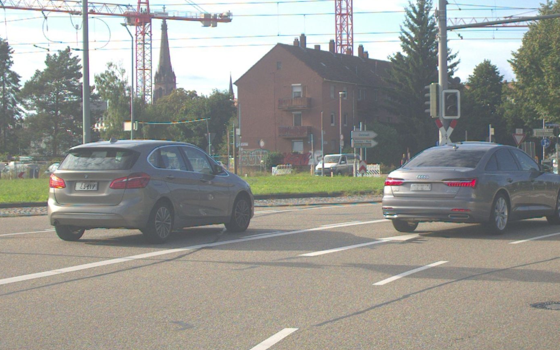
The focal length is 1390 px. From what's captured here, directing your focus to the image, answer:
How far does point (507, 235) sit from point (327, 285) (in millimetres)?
7671

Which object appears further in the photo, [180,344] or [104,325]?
[104,325]

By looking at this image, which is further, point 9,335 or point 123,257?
point 123,257

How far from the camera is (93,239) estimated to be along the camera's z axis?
21.4 m

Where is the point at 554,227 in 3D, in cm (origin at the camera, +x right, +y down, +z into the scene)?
(466, 88, 2351)

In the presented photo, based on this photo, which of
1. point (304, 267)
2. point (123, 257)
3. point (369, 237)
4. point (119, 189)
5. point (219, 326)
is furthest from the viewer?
point (369, 237)

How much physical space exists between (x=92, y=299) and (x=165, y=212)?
7.10 meters

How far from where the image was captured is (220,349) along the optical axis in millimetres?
10418

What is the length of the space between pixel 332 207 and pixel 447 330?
60.4ft

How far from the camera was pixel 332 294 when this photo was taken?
558 inches

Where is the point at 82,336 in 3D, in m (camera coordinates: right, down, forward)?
(-1.55, 1.27, 11.02)

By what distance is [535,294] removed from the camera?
14226 millimetres

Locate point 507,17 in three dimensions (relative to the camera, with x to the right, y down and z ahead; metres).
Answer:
(7.72, -5.31, 47.01)

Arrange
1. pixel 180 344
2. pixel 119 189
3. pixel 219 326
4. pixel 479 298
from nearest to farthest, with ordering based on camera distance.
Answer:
1. pixel 180 344
2. pixel 219 326
3. pixel 479 298
4. pixel 119 189

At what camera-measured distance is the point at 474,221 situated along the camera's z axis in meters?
22.0

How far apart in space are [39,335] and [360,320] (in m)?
2.80

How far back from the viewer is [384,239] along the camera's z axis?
21.2 meters

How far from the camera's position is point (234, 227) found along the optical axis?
908 inches

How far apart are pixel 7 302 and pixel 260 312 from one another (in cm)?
251

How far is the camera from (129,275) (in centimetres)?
1617

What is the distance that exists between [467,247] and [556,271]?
313 cm

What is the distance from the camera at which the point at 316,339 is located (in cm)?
1096

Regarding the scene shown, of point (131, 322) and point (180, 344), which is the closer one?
point (180, 344)
